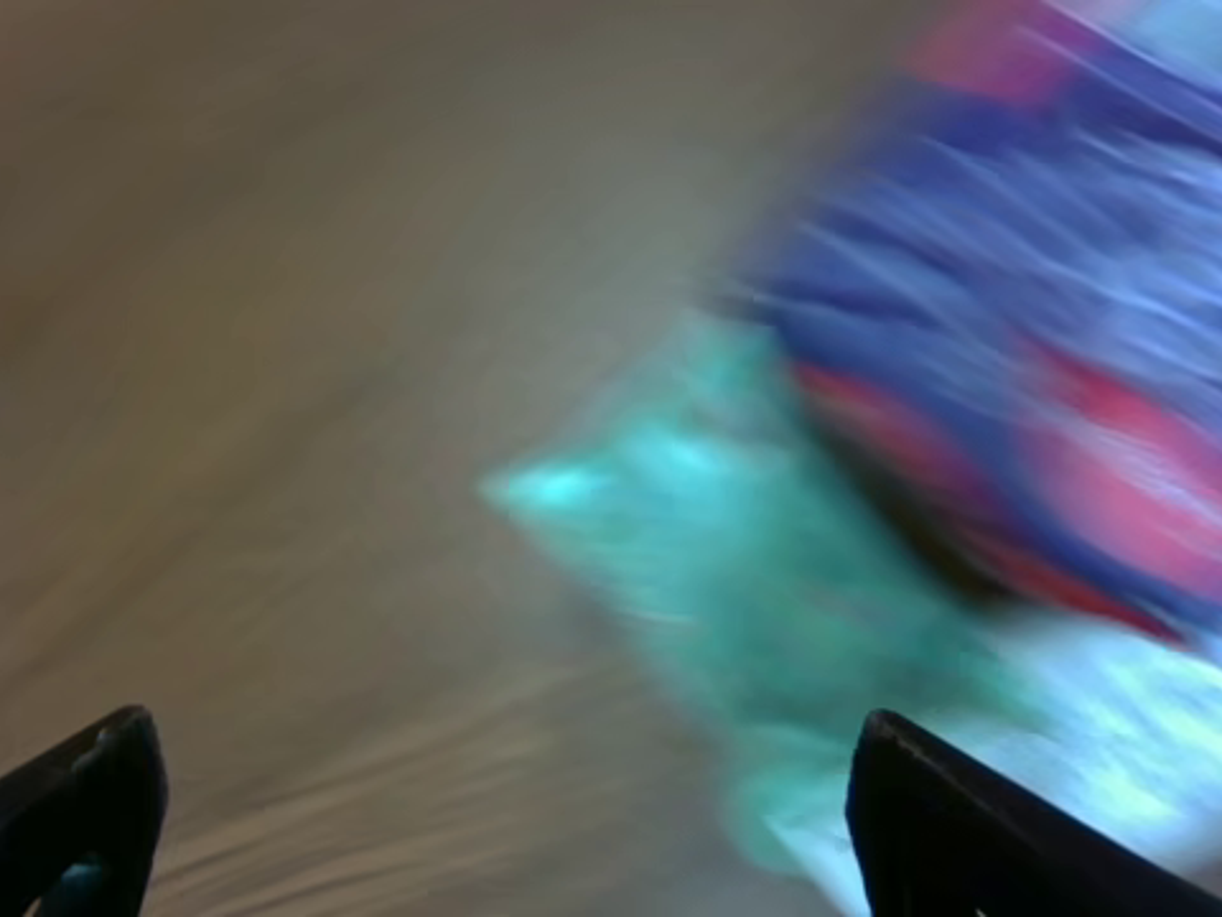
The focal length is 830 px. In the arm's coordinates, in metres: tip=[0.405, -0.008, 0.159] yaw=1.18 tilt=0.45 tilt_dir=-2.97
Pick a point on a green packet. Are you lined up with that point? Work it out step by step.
Green packet: at (688, 500)
Spot straight below the gripper: (637, 543)
Error right in the picture ~ 0.015 m
Error up in the picture ~ 0.014 m
Picture right, in the arm's axes = (cos(yaw), sin(yaw)) = (cos(1.18), sin(1.18)) = (0.381, 0.925)
Picture up, in the arm's axes = (-sin(yaw), cos(yaw)) = (-0.925, 0.381)
Move = error right * picture right + error up * picture up = 0.015 * (0.381, 0.925) + 0.014 * (-0.925, 0.381) = (-0.007, 0.019) m
Target = tip + move = (0.405, -0.008) + (-0.007, 0.019) = (0.398, 0.011) m
Length of the move = sqrt((-0.007)**2 + 0.019**2) = 0.02025 m
Lined up (within 0.02 m)? 0.02025 >= 0.02, so no
